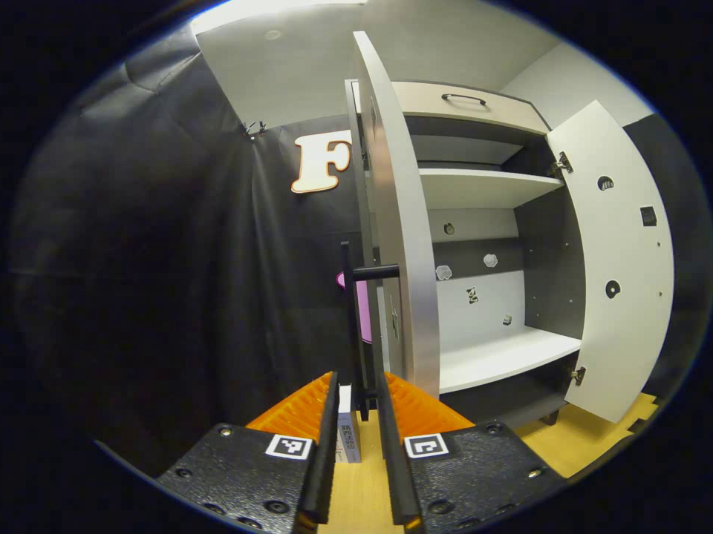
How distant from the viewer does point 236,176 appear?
27.65 inches

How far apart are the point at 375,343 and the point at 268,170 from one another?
841 millimetres

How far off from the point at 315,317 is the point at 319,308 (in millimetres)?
42

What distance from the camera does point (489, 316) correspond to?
2.139 ft

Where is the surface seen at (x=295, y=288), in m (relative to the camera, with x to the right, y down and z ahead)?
(-0.210, 0.083, 0.800)

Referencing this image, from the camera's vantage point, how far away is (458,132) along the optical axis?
17.72 inches

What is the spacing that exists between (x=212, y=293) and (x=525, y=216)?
3.115 ft

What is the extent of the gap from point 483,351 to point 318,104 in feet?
4.215

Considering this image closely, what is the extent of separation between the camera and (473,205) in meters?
0.612

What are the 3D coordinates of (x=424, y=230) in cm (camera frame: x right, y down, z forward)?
(3.4, -2.1, 11.3)

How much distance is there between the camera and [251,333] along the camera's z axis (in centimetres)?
68.4

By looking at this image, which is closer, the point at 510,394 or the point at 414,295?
the point at 414,295

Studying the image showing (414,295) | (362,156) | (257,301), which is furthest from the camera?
(257,301)

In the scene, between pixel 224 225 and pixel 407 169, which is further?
pixel 224 225

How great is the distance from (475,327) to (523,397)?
0.315 meters

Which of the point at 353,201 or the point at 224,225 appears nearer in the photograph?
the point at 224,225

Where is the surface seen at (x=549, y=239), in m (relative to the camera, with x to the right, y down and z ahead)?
(0.531, -0.087, 0.489)

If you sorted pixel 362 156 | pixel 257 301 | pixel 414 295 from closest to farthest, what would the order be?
pixel 414 295 < pixel 362 156 < pixel 257 301

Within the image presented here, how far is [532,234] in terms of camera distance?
0.575 meters

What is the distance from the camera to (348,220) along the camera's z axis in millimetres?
809

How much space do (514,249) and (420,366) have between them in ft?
2.413

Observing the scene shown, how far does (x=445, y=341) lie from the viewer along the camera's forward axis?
65.5cm

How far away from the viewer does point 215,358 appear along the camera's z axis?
1.636ft
